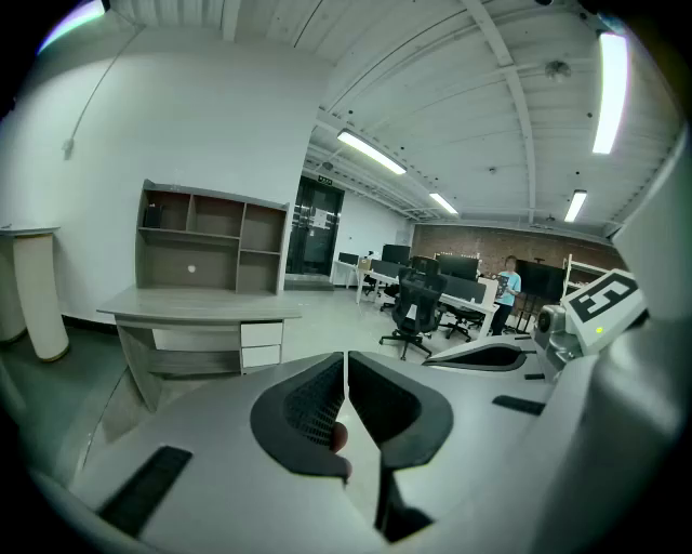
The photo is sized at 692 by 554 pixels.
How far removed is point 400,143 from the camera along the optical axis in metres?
2.118

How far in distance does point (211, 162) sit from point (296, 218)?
10.521 ft

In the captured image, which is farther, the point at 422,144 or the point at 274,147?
the point at 422,144

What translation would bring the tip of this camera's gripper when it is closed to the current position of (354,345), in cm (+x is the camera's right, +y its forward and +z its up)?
(10.1, 174.2, -78.3)

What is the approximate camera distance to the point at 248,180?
0.880m

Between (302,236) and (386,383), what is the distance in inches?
165.92

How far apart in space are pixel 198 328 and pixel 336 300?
2.986 meters

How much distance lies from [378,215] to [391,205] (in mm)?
532

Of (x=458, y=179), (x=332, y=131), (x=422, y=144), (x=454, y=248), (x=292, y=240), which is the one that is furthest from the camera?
(x=454, y=248)

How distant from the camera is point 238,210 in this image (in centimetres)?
87.8

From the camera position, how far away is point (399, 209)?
16.312 ft

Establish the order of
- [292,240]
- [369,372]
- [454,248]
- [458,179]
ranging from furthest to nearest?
[454,248] > [292,240] > [458,179] > [369,372]

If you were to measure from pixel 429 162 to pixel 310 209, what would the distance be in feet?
9.402

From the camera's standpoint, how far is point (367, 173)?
309.5 centimetres

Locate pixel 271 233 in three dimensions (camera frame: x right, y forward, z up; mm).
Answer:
(-491, 1032, 285)

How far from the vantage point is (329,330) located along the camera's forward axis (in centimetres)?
213.7

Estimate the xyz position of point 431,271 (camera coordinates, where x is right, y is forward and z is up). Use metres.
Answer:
(0.894, 1.566, 0.045)

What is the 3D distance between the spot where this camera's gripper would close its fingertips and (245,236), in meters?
1.094

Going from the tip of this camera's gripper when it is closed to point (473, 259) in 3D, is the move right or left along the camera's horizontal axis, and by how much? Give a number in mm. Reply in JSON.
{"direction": "right", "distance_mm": 1651}

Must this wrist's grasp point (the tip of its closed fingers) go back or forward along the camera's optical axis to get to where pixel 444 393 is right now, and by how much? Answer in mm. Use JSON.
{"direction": "back", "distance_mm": 56}

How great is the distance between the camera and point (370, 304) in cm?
361.4

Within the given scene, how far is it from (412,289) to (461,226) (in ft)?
15.057

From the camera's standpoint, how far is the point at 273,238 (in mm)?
1042

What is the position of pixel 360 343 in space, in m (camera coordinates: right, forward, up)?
(0.194, 1.932, -0.845)

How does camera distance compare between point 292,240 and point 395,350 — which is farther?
point 292,240

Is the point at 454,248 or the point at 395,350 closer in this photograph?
the point at 395,350

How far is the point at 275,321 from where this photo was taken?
0.749 meters
